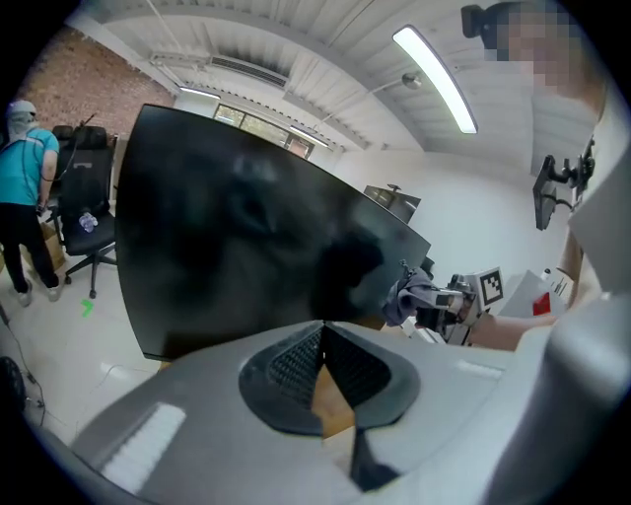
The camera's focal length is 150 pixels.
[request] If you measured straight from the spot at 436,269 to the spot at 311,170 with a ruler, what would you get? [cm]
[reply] About 217.6 cm apart.
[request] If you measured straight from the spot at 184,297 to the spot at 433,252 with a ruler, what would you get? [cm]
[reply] About 235.3 cm apart.
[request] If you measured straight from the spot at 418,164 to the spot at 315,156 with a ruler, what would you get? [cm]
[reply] About 355.8 cm apart.
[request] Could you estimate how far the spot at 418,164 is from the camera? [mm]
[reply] Approximately 2152 mm.
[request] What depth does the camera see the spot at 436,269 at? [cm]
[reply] It's 164.0 cm away.
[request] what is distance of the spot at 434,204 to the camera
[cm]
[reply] 184.4 cm from the camera.
